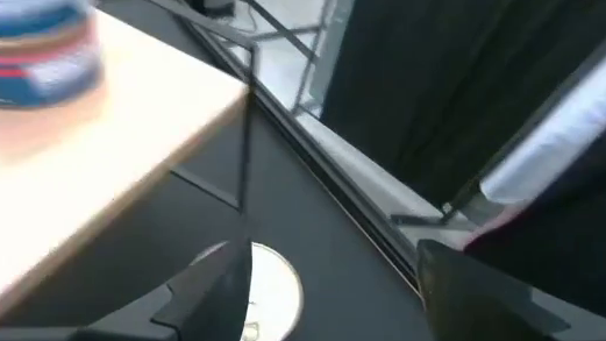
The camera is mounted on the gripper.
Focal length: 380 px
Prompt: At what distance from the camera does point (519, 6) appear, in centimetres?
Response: 99.3 cm

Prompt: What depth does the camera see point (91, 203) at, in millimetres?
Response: 178 mm

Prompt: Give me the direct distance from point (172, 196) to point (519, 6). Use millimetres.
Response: 1036 mm

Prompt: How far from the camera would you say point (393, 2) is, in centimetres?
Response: 125.1 cm

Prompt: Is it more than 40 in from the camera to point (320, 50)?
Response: yep

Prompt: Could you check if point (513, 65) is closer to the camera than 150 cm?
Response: yep

